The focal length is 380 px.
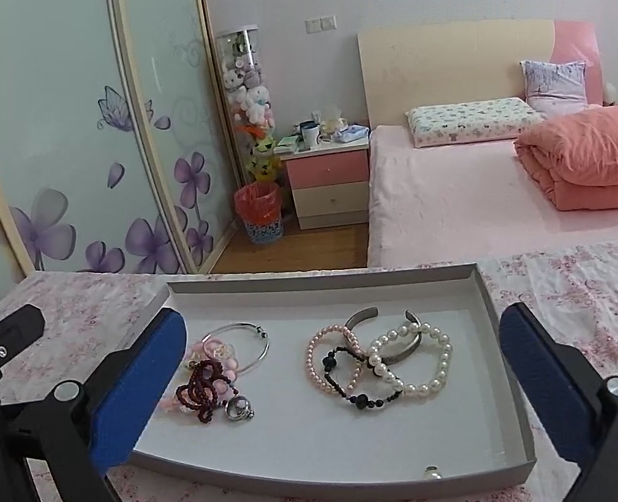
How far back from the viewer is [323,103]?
211.2 cm

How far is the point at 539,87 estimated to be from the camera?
5.372 feet

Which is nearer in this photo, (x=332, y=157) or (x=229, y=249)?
(x=332, y=157)

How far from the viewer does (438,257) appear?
0.933 m

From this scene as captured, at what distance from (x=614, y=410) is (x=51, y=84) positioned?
1.413 meters

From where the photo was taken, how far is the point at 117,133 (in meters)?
1.323

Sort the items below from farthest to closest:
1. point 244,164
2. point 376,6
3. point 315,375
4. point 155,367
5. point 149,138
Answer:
1. point 244,164
2. point 376,6
3. point 149,138
4. point 315,375
5. point 155,367

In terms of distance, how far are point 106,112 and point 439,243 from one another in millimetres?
1282

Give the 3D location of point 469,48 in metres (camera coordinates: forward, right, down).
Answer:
(1.727, 0.876, -1.100)

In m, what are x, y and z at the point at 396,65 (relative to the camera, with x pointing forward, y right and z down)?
(1.860, 0.473, -1.012)

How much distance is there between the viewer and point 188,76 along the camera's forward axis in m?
1.813

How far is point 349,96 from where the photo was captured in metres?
2.063

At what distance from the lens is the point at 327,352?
31.8cm

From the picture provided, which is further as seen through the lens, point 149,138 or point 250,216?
point 250,216

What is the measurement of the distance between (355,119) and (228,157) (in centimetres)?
81.8

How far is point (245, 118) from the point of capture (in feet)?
6.703

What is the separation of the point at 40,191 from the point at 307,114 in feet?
5.257

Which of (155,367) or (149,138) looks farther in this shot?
(149,138)

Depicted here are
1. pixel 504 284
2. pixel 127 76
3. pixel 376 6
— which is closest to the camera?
pixel 504 284

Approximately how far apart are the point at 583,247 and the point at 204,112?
6.686 feet

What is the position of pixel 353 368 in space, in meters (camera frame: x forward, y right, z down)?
(0.296, 0.034, 0.096)

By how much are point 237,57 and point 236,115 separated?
337mm

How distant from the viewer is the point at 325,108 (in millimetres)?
2122
